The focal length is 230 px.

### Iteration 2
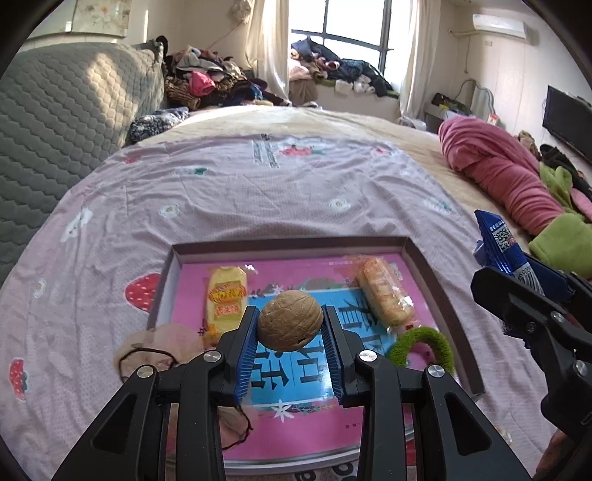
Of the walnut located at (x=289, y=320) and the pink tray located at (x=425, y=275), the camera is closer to the walnut.

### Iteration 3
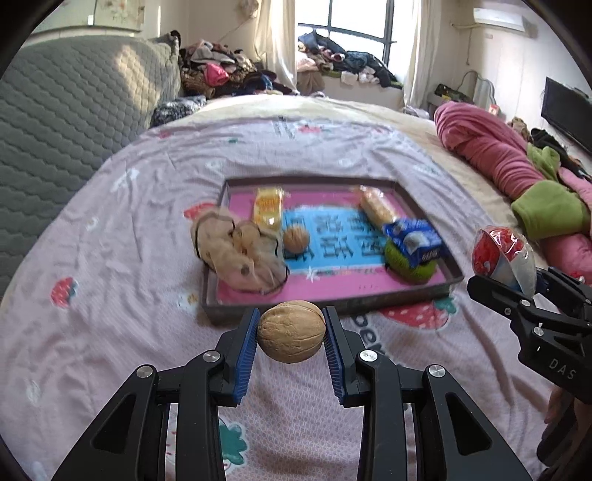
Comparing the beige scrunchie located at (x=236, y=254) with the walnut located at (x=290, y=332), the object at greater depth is the beige scrunchie.
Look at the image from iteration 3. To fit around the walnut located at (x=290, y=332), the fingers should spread 3.1 cm.
